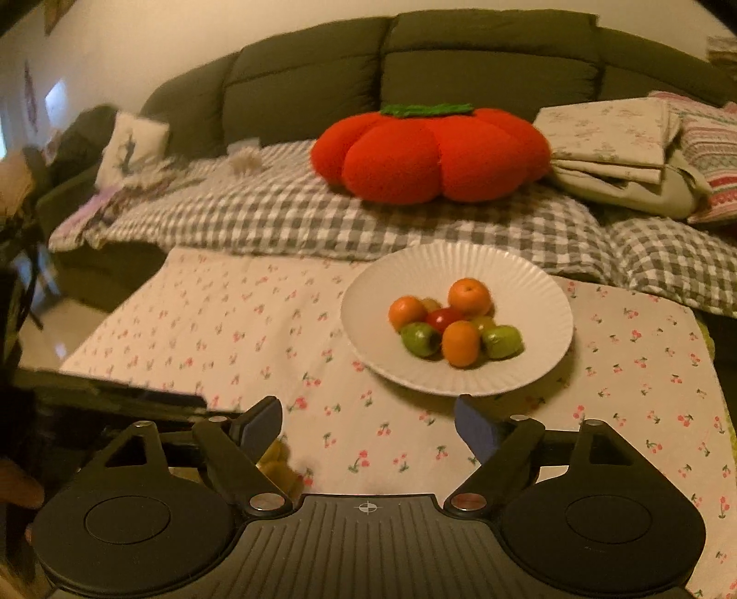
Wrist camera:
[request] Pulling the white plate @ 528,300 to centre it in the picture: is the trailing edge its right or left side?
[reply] right
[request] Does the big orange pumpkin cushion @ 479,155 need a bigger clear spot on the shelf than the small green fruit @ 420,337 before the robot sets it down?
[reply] yes
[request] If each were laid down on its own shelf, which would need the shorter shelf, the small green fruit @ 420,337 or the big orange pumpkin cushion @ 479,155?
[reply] the small green fruit
